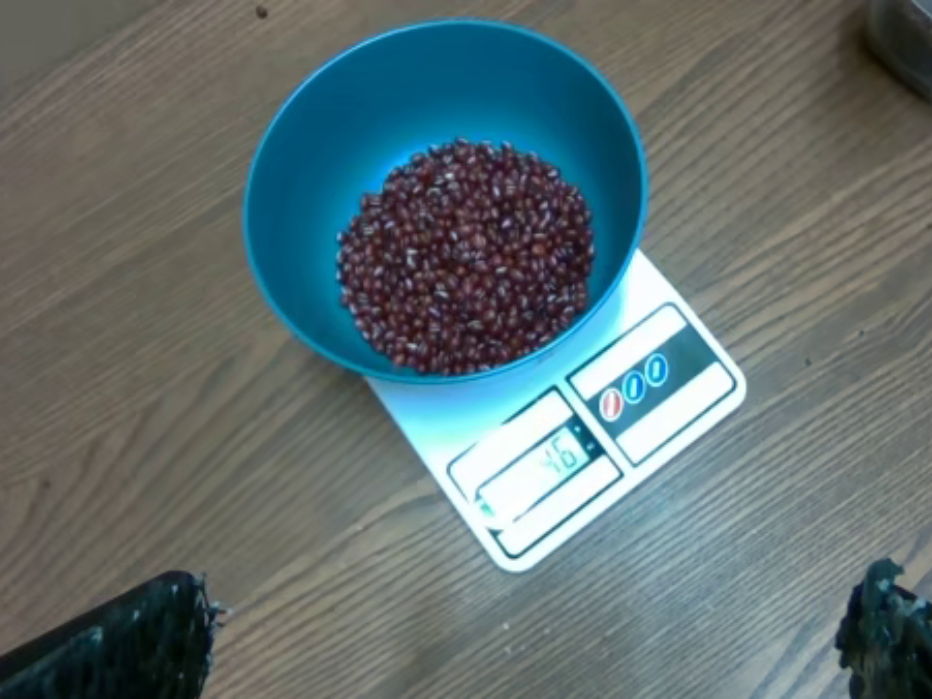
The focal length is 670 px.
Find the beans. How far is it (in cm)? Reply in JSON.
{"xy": [466, 253], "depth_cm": 31.6}
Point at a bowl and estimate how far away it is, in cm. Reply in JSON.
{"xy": [313, 127], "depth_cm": 30.6}
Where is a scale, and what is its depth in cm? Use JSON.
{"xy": [654, 387], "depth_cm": 33.4}
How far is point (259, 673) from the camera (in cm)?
32.5
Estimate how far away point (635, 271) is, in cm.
34.8
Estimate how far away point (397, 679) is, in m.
0.320
